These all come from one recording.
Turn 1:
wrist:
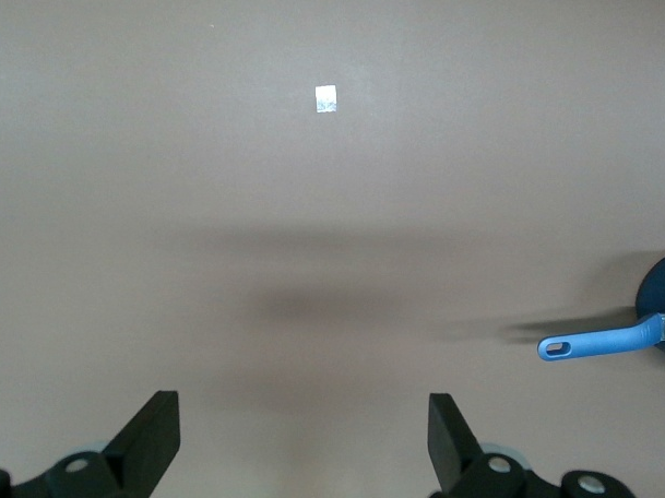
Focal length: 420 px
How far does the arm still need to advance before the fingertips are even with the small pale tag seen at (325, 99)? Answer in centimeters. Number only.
38
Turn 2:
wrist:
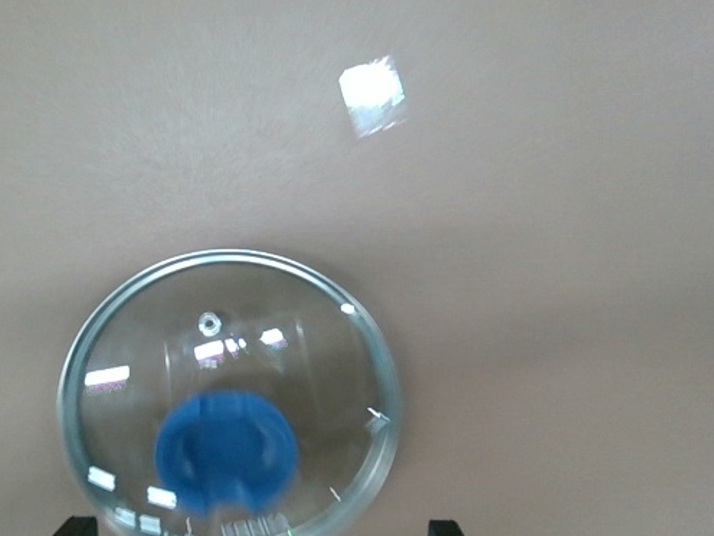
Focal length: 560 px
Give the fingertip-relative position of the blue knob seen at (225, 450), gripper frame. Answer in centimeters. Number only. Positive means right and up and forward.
-2, +0, +7
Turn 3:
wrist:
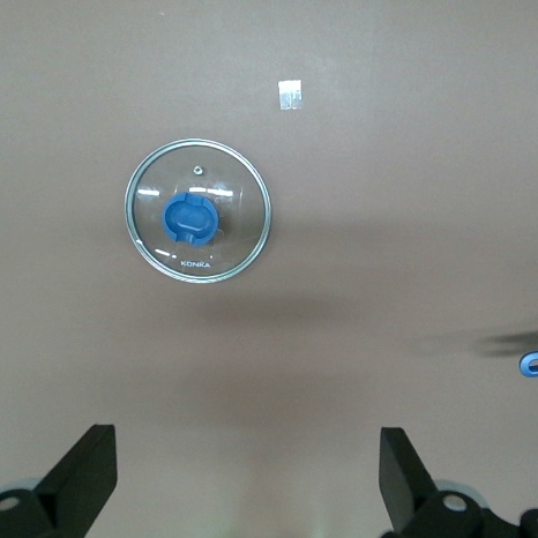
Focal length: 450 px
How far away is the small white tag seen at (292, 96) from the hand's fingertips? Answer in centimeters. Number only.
42
